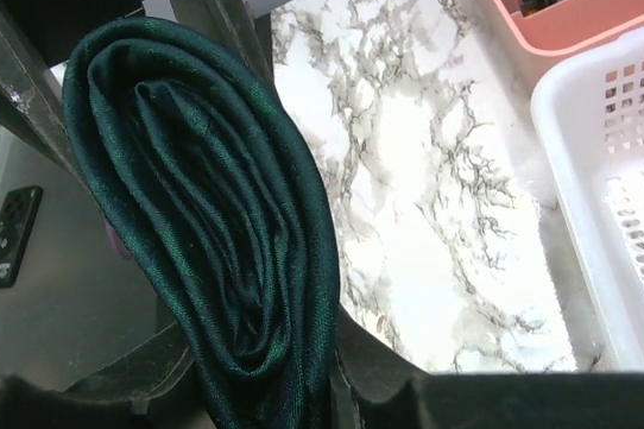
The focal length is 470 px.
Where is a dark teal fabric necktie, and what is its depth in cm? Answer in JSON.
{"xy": [200, 172], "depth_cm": 10.2}
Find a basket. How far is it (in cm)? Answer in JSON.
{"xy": [599, 105], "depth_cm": 32.5}
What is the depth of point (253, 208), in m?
0.096
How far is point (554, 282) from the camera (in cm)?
36.0
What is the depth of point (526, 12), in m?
0.424
